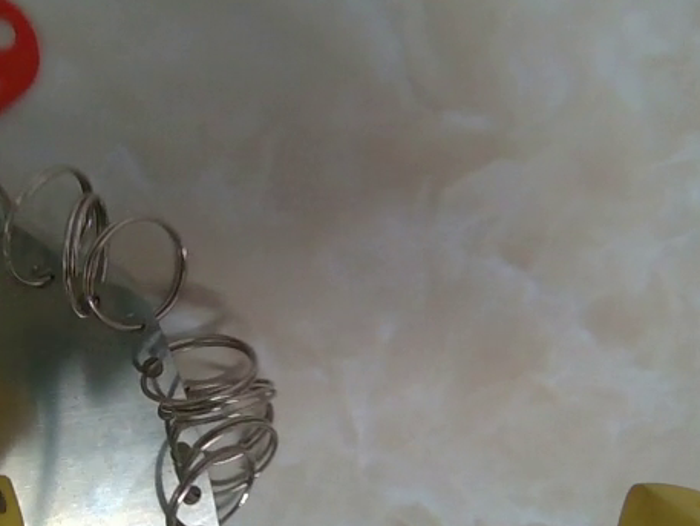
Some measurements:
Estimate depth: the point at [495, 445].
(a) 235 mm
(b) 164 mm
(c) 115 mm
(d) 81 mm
b

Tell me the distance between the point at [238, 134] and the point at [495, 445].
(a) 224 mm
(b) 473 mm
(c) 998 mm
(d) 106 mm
d

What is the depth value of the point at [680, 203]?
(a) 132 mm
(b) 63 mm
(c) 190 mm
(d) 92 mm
c

